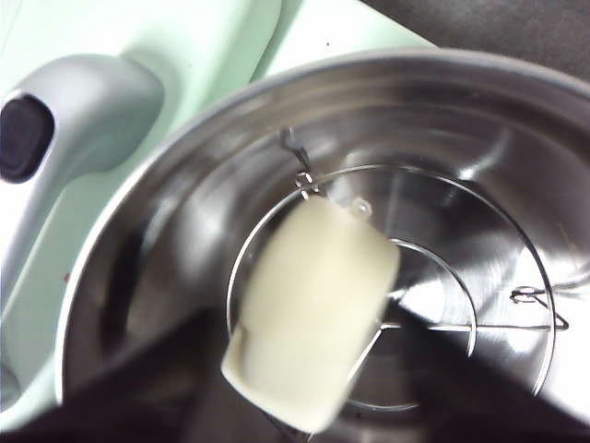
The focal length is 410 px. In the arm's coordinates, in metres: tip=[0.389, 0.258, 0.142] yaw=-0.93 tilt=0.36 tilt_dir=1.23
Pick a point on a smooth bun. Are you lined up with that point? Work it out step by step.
Smooth bun: pixel (309, 315)
Spot straight below the gripper: (305, 320)
Gap right in the picture ≈ 0.005 m
Gap up in the picture ≈ 0.008 m
Picture right, in the arm's axes = (cos(yaw), sin(yaw)) = (cos(-0.93), sin(-0.93)) = (0.598, -0.802)
Picture up, in the arm's axes = (-sin(yaw), cos(yaw)) = (0.802, 0.598)
Move = gap right * picture right + gap up * picture up = 0.005 * (0.598, -0.802) + 0.008 * (0.802, 0.598) = (0.009, 0.001) m
Target = tip + move = (0.389, 0.258) + (0.009, 0.001) = (0.398, 0.259) m
Length of the move = sqrt(0.009^2 + 0.001^2) = 0.009 m
Lined up (within 0.02 m)? 0.009 < 0.02, so yes
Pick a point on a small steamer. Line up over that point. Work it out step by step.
Small steamer: pixel (402, 168)
Spot straight below the gripper: (305, 320)
Gap right in the picture ≈ 0.028 m
Gap up in the picture ≈ 0.045 m
Picture right, in the arm's axes = (cos(yaw), sin(yaw)) = (cos(-0.93), sin(-0.93)) = (0.598, -0.802)
Picture up, in the arm's axes = (-sin(yaw), cos(yaw)) = (0.802, 0.598)
Move = gap right * picture right + gap up * picture up = 0.028 * (0.598, -0.802) + 0.045 * (0.802, 0.598) = (0.053, 0.004) m
Target = tip + move = (0.389, 0.258) + (0.053, 0.004) = (0.442, 0.262) m
Length of the move = sqrt(0.053^2 + 0.004^2) = 0.053 m
Lined up before moving (within 0.02 m)? 0.053 >= 0.02, so no
